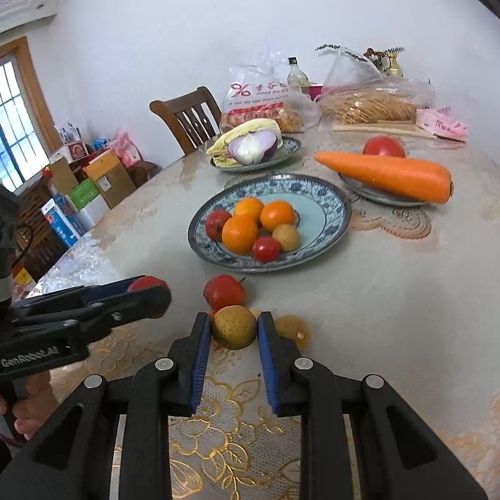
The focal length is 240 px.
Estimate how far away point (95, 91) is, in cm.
131.3
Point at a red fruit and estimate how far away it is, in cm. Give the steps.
Pixel: (223, 290)
Edge pixels: (204, 296), (242, 287)
Size in pixels = √((242 − 204)² + (296 − 287)²) = 39 px
Actual size ≈ 2.9 cm
Depth = focal length × actual size ÷ size in pixels = 240 × 2.9 ÷ 39 = 17.8 cm
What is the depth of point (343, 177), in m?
0.268
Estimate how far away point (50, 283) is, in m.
0.311
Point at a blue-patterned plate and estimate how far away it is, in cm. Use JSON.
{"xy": [321, 207], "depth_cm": 24.8}
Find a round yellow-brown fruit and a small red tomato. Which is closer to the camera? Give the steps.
Round yellow-brown fruit: pixel (234, 325), depth ≈ 11.1 cm
Small red tomato: pixel (265, 250), depth ≈ 19.6 cm
Depths: 11.1 < 19.6
Closer: round yellow-brown fruit
